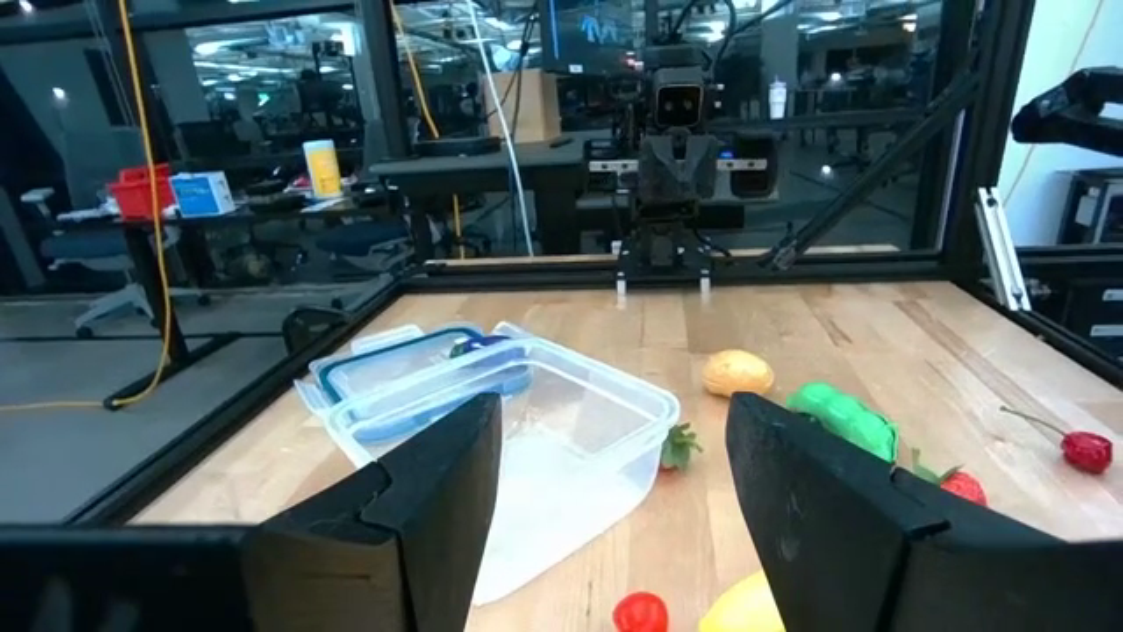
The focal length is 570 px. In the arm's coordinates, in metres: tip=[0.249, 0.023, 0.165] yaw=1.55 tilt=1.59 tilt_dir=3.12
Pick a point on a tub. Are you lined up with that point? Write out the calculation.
Tub: at (546, 422)
Where the gripper would land, going straight down: below the image
Error right in the image ≈ -0.038 m
Error up in the image ≈ 0.298 m
Image right, in the arm's axes = (cos(yaw), sin(yaw)) = (cos(1.55), sin(1.55)) = (0.021, 1.000)
Image up, in the arm's axes = (-sin(yaw), cos(yaw)) = (-1.000, 0.021)
Move = error right * image right + error up * image up = -0.038 * (0.021, 1.000) + 0.298 * (-1.000, 0.021) = (-0.299, -0.032) m
Target = tip + move = (0.249, 0.023) + (-0.299, -0.032) = (-0.050, -0.009) m
Length of the move = sqrt((-0.299)^2 + (-0.032)^2) = 0.301 m
Lined up (within 0.02 m)? 0.301 >= 0.02, so no
